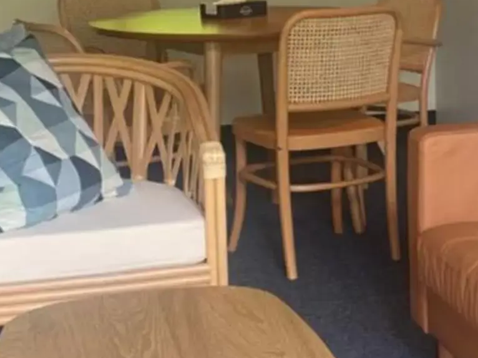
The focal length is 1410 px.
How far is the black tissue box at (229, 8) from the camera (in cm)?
523.0
